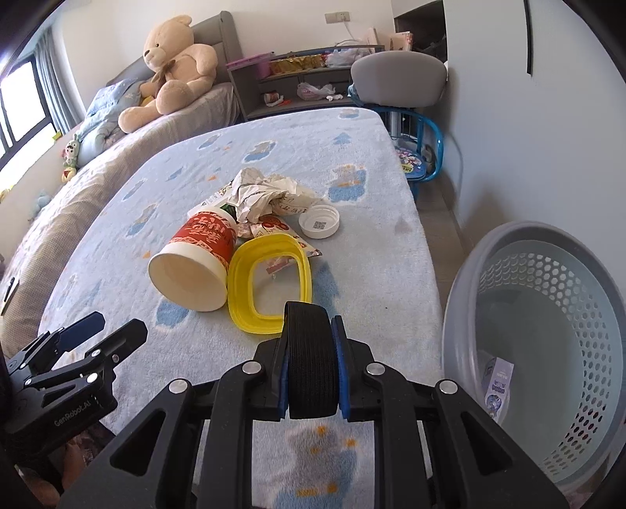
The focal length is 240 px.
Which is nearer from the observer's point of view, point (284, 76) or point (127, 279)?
point (127, 279)

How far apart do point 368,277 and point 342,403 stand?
13.6 cm

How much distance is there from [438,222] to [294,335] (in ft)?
2.907

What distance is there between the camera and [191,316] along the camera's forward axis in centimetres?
20.0

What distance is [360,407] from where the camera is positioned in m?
0.063

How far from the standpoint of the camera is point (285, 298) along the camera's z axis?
196 millimetres

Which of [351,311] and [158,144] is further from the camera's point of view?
[158,144]

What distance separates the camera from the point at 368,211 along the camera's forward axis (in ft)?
0.809

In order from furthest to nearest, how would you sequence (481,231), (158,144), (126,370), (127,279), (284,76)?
(284,76), (158,144), (481,231), (127,279), (126,370)

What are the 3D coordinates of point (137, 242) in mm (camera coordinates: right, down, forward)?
(-272, -31, 298)

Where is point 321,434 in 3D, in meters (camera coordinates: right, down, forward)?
(0.005, 0.110, 0.125)

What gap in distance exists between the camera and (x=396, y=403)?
0.059 metres

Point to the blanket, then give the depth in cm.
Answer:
(372,243), 21.8 cm

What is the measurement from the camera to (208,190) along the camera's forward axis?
1.122 ft

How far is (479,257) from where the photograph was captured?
0.503 feet

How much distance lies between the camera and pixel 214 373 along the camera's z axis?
162mm

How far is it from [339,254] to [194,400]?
174mm

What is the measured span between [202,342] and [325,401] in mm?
141
